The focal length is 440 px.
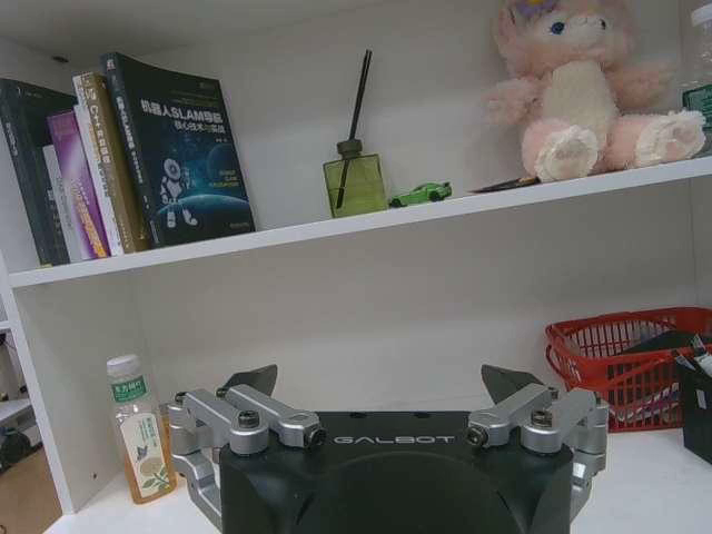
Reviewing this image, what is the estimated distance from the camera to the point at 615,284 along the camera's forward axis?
716 mm

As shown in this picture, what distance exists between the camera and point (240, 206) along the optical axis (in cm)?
72.4

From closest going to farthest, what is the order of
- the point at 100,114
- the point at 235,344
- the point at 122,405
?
the point at 100,114 → the point at 122,405 → the point at 235,344

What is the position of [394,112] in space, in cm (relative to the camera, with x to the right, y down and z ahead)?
(6.0, -25.9, 71.1)

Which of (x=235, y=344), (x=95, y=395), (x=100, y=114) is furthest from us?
(x=235, y=344)

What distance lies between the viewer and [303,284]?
77.3 centimetres

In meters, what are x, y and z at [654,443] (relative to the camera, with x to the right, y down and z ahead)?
(0.378, 0.218, 0.553)

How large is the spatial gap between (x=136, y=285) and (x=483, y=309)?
2.061ft

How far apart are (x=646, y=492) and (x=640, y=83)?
0.506 metres

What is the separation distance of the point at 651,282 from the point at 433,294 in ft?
1.159

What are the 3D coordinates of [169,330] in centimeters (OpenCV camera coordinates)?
(-35.1, 11.0, 81.6)

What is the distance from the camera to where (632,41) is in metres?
0.607

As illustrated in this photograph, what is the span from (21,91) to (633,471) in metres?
0.927

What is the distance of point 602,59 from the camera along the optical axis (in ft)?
1.906

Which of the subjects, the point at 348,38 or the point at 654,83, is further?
the point at 348,38

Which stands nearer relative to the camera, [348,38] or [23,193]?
[23,193]

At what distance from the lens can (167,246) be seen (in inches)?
23.15

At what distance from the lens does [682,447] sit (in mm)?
537

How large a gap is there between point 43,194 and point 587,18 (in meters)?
0.780

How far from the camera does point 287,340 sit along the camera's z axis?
0.793 metres

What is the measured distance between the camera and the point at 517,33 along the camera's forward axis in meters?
0.612

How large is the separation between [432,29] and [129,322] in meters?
0.715

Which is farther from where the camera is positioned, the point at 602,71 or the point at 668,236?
the point at 668,236
